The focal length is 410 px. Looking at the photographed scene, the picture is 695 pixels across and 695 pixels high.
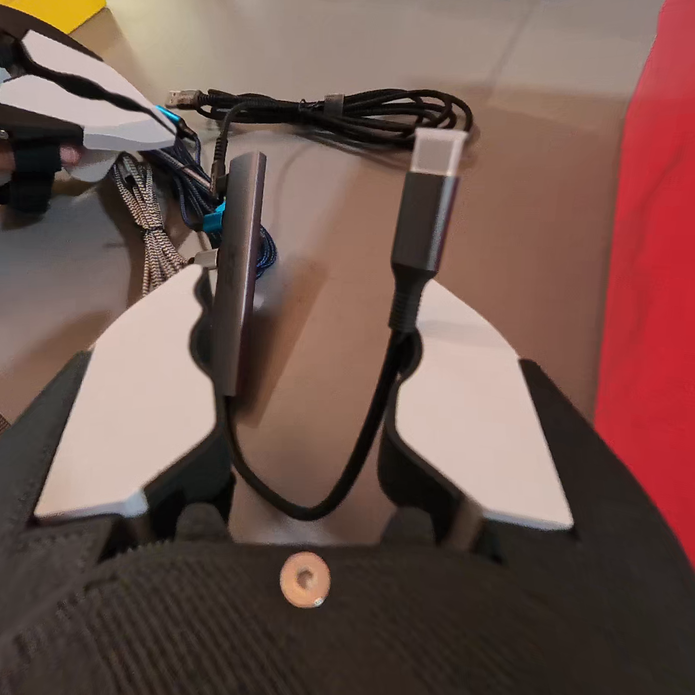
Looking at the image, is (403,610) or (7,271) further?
(7,271)

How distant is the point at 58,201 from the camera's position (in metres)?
0.269

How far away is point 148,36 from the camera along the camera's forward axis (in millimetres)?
369

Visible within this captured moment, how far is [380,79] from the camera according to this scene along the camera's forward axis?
29.9cm

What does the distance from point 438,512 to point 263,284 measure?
173 millimetres

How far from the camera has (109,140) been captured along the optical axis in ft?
0.690

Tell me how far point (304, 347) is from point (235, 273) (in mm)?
50

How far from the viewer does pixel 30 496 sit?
2.43 inches

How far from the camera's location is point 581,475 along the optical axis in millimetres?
75

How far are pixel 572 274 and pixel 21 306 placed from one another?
307 mm

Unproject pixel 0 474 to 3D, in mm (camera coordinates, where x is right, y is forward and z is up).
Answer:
(-55, 64, -20)

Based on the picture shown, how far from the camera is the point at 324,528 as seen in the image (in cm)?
17.1

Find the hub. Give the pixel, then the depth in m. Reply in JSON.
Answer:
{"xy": [239, 270], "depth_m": 0.185}

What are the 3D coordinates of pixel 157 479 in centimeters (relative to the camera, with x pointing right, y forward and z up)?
(-3.0, 6.6, -2.0)

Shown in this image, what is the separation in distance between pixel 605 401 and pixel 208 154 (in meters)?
0.275

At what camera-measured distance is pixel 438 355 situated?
9.6 cm
